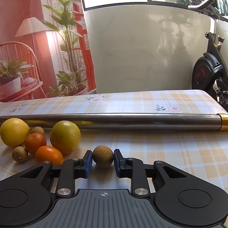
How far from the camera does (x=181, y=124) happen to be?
18.6cm

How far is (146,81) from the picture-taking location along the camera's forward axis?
1261 mm

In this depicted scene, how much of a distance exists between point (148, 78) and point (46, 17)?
3.424ft

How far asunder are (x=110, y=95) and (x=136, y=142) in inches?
7.55

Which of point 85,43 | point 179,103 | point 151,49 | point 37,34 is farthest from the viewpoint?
point 151,49

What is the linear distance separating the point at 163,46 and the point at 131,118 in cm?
116.2

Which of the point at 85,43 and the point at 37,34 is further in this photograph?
the point at 85,43

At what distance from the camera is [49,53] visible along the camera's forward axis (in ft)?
2.463

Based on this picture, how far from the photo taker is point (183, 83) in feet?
3.948

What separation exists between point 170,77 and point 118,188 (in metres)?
1.292

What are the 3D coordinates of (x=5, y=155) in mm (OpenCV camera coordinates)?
(-208, 76, 178)

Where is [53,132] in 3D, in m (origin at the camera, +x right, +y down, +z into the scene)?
(-0.085, 0.025, 0.169)

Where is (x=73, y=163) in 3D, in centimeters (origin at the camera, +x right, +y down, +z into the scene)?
(-3.0, 3.6, 9.0)

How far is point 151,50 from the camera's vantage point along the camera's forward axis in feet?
3.595

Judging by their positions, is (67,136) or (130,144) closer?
(67,136)

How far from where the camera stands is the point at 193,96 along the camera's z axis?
309 mm

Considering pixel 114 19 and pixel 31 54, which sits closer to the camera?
pixel 31 54

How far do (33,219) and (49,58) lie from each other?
0.942 m

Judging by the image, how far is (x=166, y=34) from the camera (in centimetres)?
98.9

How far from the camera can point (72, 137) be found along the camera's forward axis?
0.550ft

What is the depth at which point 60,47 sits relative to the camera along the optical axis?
80.7 cm

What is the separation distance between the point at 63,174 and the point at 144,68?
4.149 feet

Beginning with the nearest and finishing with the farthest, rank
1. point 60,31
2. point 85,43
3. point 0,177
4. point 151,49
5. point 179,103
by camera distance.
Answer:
point 0,177 < point 179,103 < point 60,31 < point 85,43 < point 151,49
